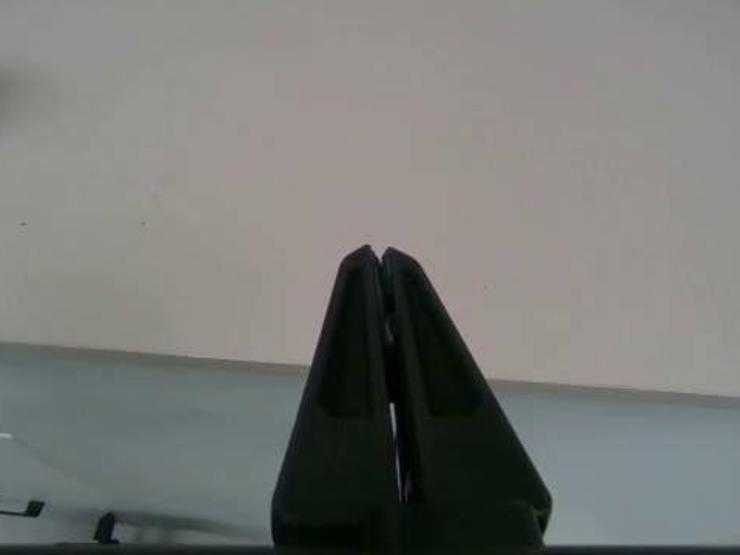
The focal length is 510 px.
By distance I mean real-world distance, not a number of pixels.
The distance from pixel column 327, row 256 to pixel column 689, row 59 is 18 inches.
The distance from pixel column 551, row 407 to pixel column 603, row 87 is 13 inches.
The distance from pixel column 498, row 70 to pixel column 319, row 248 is 11 inches.
